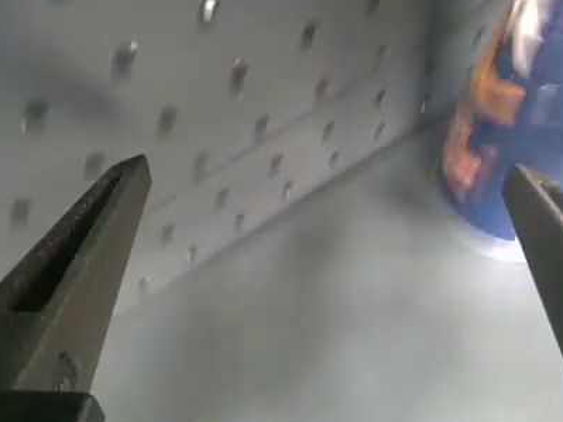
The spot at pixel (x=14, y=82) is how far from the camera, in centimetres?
I'd estimate 10 cm.
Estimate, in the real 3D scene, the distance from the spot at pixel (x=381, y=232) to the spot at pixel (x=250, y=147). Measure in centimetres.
Just about 8 cm.
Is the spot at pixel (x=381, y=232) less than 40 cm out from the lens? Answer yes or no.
yes
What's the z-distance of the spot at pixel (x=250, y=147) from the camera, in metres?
I'd say 0.16 m.
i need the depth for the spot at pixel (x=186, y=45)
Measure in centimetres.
It's roughly 11 cm from the lens.
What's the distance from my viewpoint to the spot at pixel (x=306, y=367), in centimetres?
Roughly 19 cm.
